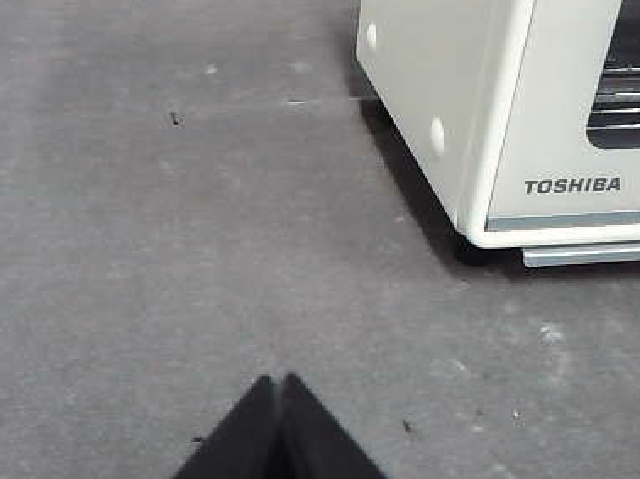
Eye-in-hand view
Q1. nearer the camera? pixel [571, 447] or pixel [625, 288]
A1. pixel [571, 447]

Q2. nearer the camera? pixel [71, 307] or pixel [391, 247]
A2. pixel [71, 307]

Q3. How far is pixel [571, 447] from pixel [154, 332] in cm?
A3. roughly 16.1 centimetres

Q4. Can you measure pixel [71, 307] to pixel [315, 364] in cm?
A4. roughly 10.5 centimetres

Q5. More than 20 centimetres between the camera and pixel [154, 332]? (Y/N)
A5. Y

